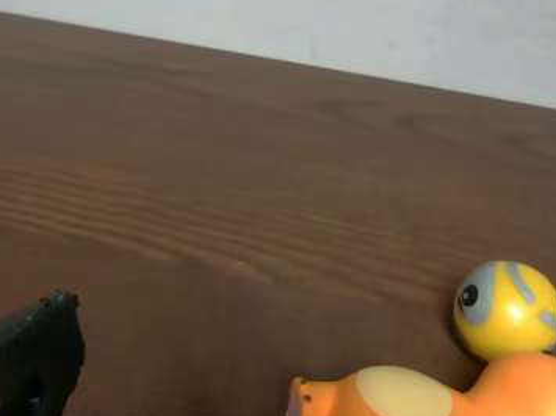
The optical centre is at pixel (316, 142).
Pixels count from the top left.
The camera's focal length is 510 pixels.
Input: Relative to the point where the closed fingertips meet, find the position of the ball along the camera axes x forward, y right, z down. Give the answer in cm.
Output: [16.9, 10.0, 5.1]
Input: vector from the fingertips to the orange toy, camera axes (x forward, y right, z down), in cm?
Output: [11.8, 8.8, 7.2]
